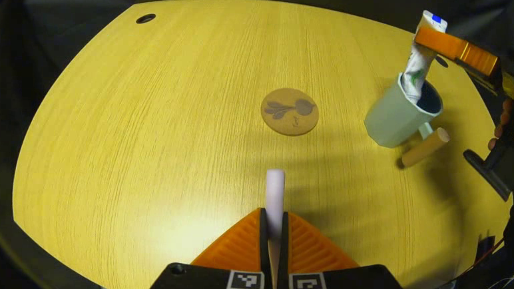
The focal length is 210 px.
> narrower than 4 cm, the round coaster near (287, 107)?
No.
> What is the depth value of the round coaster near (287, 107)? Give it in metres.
0.31
